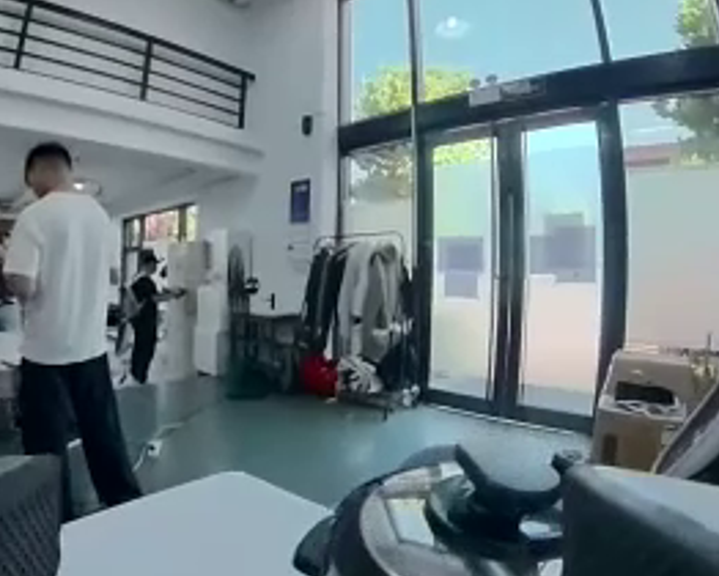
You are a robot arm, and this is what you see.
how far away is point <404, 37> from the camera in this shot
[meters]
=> 4.379 m
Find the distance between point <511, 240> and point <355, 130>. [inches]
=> 87.3 in
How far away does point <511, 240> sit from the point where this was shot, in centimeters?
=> 373.7 cm
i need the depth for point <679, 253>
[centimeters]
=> 292.1 cm
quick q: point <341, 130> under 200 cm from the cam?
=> Nope
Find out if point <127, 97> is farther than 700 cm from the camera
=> Nope
